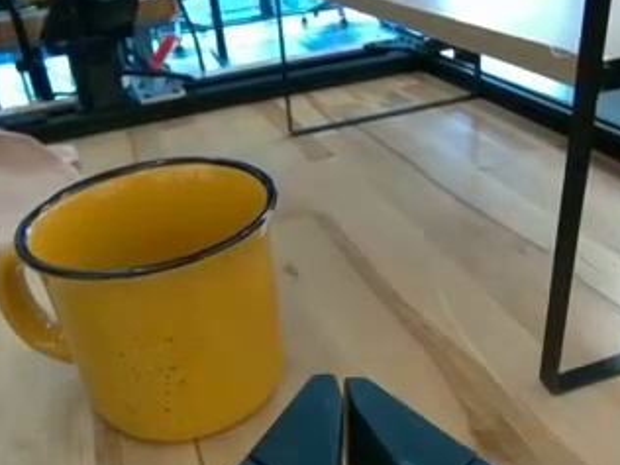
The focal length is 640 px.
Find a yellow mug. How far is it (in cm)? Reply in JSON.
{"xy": [144, 244], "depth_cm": 32.4}
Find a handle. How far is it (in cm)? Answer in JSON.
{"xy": [34, 326], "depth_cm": 29.8}
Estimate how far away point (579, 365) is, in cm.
31.5
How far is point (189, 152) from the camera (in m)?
0.620
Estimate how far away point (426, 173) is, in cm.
52.6
